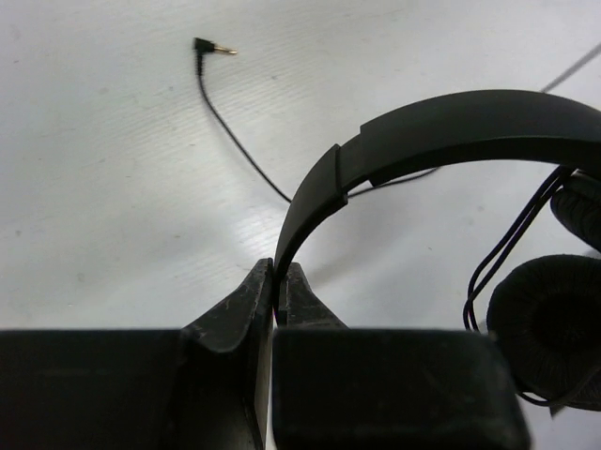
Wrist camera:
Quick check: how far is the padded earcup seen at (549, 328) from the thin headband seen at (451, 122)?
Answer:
13.6 centimeters
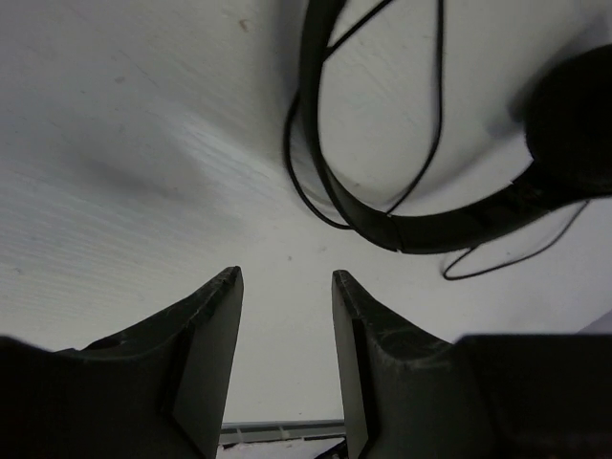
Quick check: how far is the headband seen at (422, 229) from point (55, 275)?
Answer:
17.3 centimeters
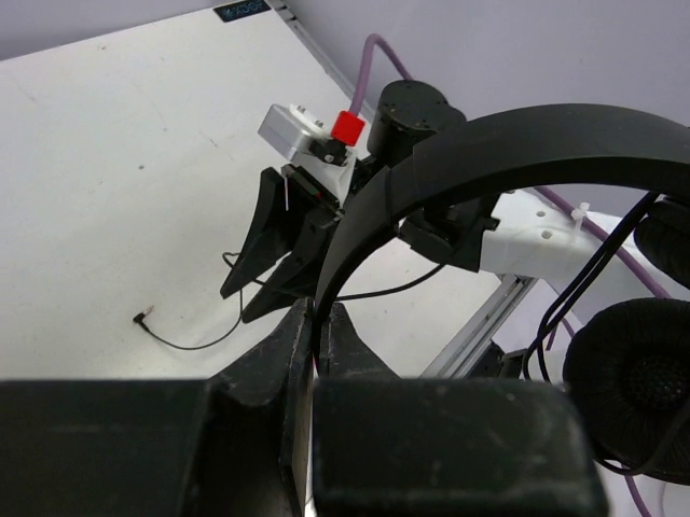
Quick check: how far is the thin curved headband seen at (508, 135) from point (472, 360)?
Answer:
63.9 centimeters
